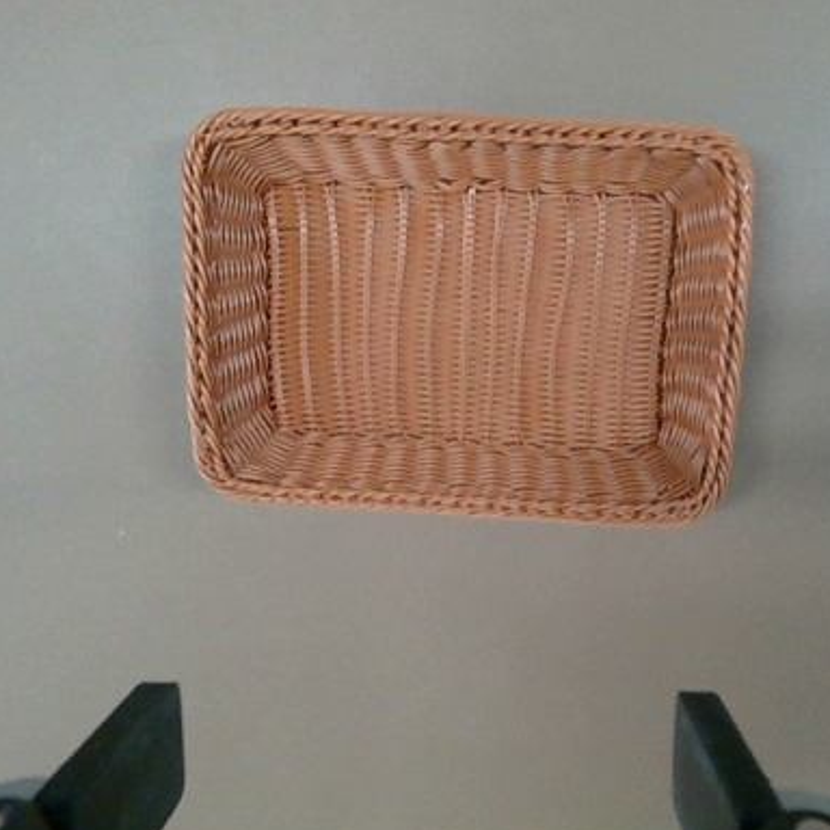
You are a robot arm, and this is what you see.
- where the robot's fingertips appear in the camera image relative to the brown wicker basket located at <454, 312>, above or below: below
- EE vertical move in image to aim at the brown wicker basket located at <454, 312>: up
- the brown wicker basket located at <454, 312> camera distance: 572 mm
